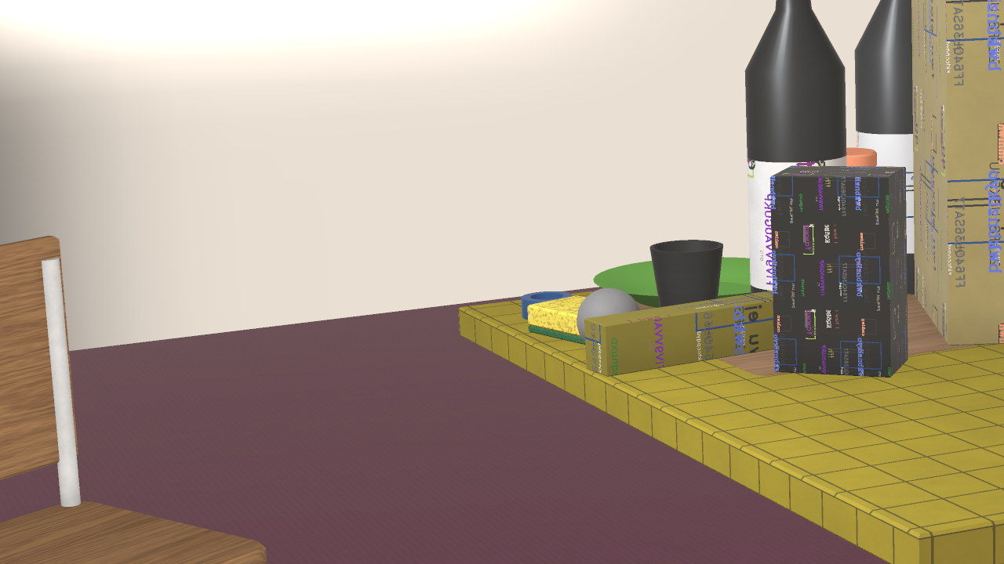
Along the optical axis, what's the offset from the cup located at (686,270) to the spot at (60,334) in m?
1.08 metres
Estimate the camera's range to the box located at (839,269). (Unit: m)
1.66 metres
How far is the box located at (839,269) located from the cup located at (686,270) in m?
0.21 metres
